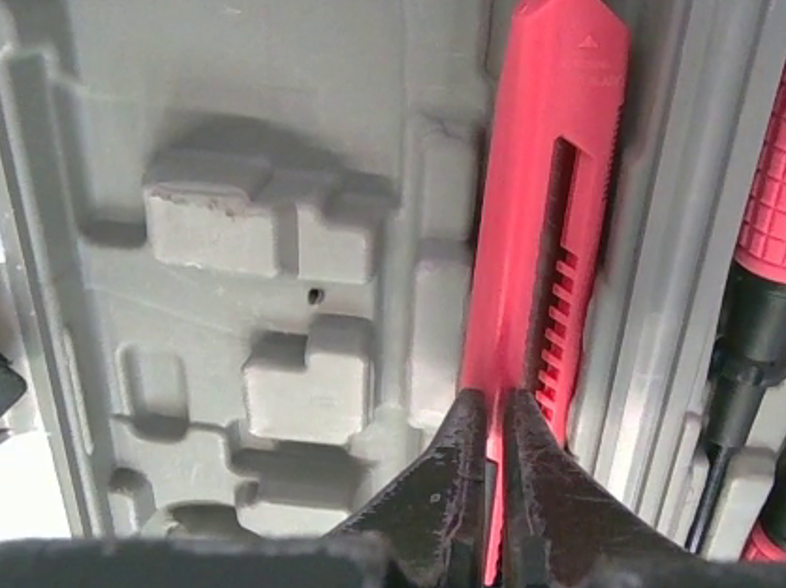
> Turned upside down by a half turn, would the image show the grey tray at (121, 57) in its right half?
yes
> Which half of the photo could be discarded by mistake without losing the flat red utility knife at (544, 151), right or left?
left
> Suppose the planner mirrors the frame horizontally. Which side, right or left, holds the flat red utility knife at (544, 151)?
left
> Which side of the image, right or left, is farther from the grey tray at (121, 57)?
right
